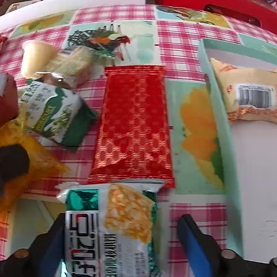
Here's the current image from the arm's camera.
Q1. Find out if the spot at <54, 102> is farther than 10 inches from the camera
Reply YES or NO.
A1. NO

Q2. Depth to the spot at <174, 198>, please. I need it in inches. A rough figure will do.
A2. about 5 inches

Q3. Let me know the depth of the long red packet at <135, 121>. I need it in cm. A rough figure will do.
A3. about 15 centimetres

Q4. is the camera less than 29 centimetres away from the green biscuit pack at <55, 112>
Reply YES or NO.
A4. YES

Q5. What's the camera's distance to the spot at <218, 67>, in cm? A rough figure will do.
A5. about 15 centimetres

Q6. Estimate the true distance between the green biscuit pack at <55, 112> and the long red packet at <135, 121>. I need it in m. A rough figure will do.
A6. about 0.06 metres

